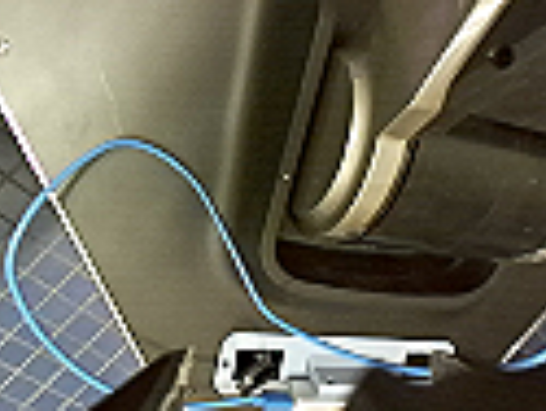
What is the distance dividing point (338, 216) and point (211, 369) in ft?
0.56

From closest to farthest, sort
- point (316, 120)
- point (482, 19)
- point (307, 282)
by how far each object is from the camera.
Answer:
1. point (482, 19)
2. point (316, 120)
3. point (307, 282)

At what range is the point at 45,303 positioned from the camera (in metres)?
0.59

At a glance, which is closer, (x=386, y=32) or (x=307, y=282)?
(x=386, y=32)

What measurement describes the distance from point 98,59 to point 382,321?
0.30 metres

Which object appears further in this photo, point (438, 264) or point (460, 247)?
point (438, 264)

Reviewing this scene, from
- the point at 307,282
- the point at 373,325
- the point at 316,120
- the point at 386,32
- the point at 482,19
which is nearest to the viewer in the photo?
the point at 482,19

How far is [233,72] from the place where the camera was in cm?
26.0

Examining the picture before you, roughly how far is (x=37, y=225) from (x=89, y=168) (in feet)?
1.26

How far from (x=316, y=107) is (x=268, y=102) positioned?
1.29 inches

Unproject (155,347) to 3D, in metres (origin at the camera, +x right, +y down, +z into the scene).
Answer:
(-0.090, 0.108, 0.287)

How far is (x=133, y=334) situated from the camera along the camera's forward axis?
0.28 metres

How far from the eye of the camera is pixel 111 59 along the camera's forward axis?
23.5cm

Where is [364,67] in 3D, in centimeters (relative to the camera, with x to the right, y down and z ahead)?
(4.8, -7.3, 21.2)

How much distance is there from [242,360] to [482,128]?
23.3cm

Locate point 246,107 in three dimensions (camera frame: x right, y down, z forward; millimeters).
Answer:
(-18, -66, 264)

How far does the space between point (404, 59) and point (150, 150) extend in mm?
153

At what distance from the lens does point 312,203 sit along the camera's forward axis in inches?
9.27

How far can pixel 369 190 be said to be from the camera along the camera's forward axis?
20.6 centimetres

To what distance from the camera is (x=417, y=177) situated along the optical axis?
208mm

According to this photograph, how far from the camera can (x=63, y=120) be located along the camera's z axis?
232mm

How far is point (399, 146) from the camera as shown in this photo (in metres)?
0.20
